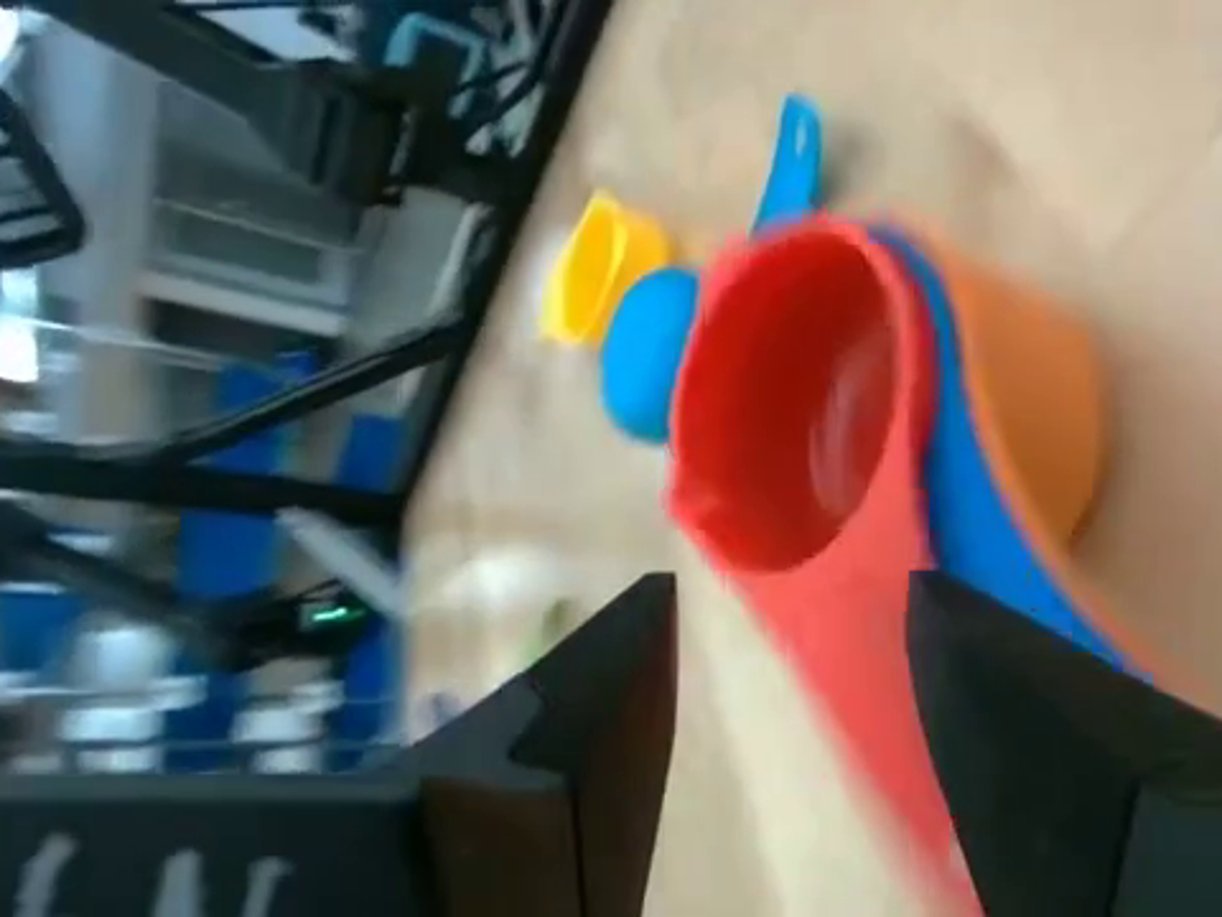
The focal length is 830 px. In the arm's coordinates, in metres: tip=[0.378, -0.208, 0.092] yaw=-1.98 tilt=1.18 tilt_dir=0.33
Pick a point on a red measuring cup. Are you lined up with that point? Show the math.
Red measuring cup: at (810, 365)
Going straight down, the gripper lands at: (1199, 666)
Offset right in the image: about -0.051 m
Offset up in the image: about 0.075 m
Image right, in the arm's axes = (cos(yaw), sin(yaw)) = (cos(-1.98), sin(-1.98)) = (-0.398, -0.917)
Image up, in the arm's axes = (-sin(yaw), cos(yaw)) = (0.917, -0.398)
Move = offset right * image right + offset up * image up = -0.051 * (-0.398, -0.917) + 0.075 * (0.917, -0.398) = (0.089, 0.017) m
Goal = tip + move = (0.378, -0.208) + (0.089, 0.017) = (0.467, -0.191) m
Length of the move = sqrt(0.089^2 + 0.017^2) = 0.091 m
Lined up (within 0.02 m)? 0.091 >= 0.02, so no
